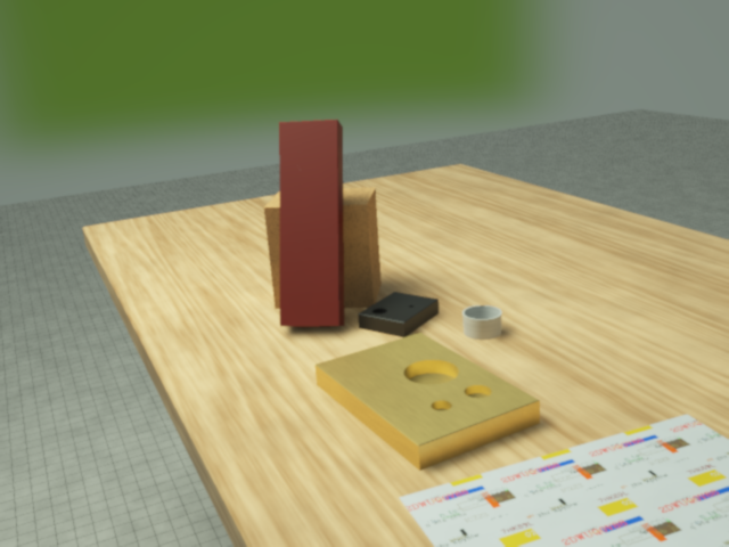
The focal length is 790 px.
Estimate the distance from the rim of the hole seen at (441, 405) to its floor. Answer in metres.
0.006 m
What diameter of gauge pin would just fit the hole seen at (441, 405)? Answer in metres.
0.014 m
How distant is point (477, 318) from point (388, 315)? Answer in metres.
0.078 m
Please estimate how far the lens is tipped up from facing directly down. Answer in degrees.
71°
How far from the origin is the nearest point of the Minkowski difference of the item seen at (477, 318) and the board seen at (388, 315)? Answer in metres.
0.038 m
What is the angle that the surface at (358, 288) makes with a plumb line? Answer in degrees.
0°
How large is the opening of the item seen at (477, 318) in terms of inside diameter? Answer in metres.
0.031 m
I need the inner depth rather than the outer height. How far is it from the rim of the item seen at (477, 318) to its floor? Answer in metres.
0.016 m
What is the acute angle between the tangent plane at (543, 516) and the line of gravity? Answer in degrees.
90°
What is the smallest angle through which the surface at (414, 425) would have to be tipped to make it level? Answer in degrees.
0°
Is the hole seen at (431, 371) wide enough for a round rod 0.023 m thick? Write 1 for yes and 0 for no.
1
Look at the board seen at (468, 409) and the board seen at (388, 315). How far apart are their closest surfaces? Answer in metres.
0.033 m
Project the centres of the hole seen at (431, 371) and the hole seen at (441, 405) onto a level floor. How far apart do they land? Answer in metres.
0.051 m
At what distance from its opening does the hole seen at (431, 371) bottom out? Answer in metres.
0.011 m
